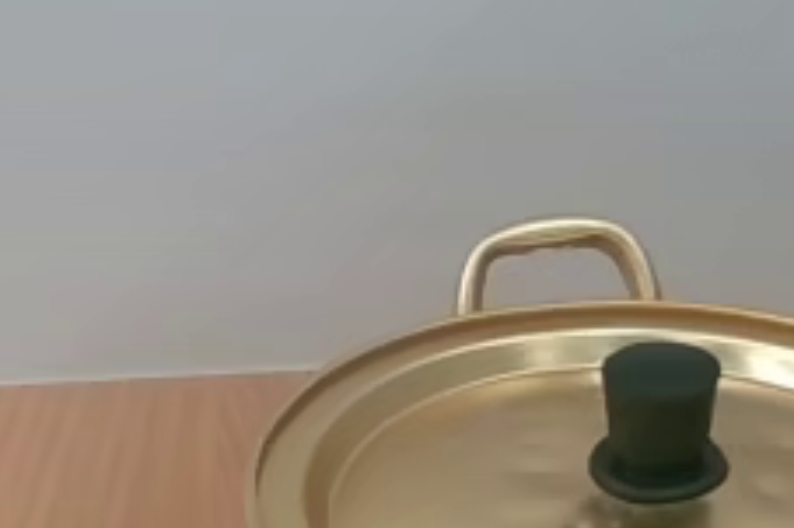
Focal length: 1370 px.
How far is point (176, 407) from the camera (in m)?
0.48
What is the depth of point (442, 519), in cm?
27.8
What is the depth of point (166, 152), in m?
0.46
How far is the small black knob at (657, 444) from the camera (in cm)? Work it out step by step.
Actual size ≈ 3.2 cm
Opposite edges: (657, 344), (657, 501)
Size in pixels = 501 - 344 = 157 px
Distance from the camera = focal length × actual size / size in pixels = 1370 × 3.2 / 157 = 27.9 cm
